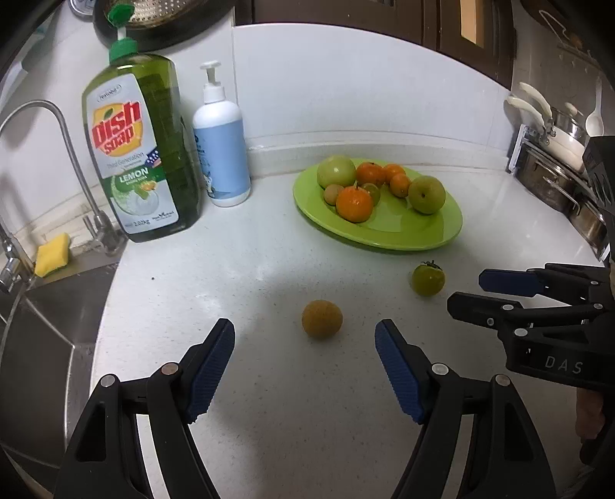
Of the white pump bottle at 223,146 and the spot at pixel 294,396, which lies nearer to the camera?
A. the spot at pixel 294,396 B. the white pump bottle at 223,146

A

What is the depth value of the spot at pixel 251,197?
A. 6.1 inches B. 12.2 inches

B

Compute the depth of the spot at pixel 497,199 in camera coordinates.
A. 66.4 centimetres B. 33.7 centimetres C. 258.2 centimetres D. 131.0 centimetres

B

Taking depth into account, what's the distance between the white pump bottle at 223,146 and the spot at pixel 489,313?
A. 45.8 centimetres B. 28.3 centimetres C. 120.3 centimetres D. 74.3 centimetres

B

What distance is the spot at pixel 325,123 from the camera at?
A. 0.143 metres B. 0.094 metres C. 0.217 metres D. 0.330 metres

D

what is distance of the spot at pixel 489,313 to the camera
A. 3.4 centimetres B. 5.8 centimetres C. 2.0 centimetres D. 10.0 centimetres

D

